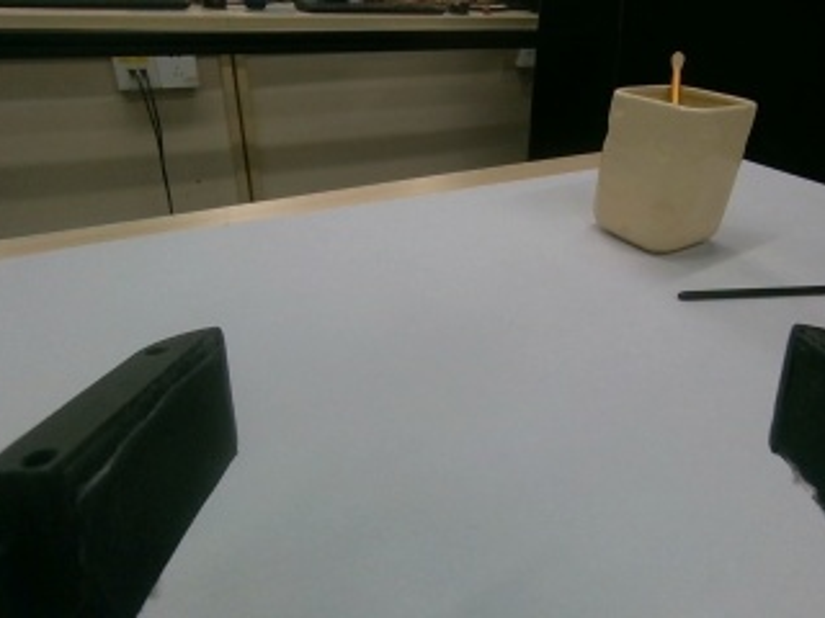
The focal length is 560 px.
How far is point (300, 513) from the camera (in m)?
0.211
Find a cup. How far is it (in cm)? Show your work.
Position in the image: (676, 145)
Opposite edges: (601, 156), (733, 181)
Span in pixels = √((733 - 601)² + (181 - 156)²) = 134 px
True span ≈ 9.7 cm
Depth = focal length · true span / span in pixels = 560 · 9.7 / 134 = 40.5 cm
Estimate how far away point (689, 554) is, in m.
0.203
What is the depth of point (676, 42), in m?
1.169
